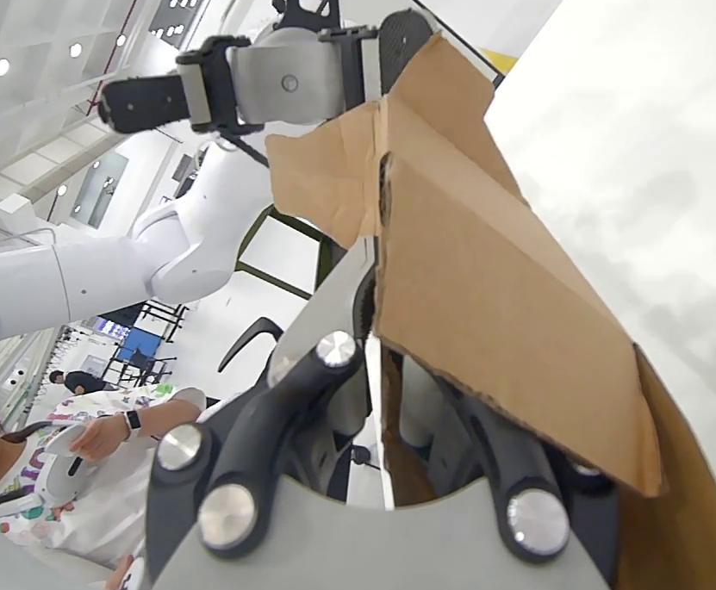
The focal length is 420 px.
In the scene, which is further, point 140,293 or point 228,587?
point 140,293

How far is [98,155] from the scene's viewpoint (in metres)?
5.70

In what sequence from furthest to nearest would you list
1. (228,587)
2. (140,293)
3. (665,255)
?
(140,293)
(665,255)
(228,587)

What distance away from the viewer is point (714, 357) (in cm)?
21.9

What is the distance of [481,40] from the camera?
1.96m

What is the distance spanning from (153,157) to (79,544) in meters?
5.77

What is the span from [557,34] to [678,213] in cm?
33.0

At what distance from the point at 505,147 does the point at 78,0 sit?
22.100ft

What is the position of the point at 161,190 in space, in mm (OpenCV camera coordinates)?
(-2723, -1443, 5691)

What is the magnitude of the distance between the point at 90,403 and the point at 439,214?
1.12 meters

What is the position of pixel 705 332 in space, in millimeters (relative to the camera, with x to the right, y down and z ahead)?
(209, 25, 227)

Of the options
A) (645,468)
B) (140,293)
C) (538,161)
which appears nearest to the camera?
(645,468)

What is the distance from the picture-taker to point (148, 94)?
16.5 cm

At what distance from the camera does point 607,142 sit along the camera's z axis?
33.3cm

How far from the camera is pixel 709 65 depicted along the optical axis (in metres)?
0.26

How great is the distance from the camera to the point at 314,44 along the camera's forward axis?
194 millimetres

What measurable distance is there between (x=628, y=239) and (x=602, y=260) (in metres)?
0.03

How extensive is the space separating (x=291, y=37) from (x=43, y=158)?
6.78 meters

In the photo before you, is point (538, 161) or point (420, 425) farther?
point (538, 161)

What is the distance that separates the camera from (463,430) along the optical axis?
0.261 ft

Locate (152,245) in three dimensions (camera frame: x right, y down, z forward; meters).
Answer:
(-0.240, -0.059, 0.493)

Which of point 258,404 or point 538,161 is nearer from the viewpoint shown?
point 258,404

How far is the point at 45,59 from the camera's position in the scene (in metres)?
4.93
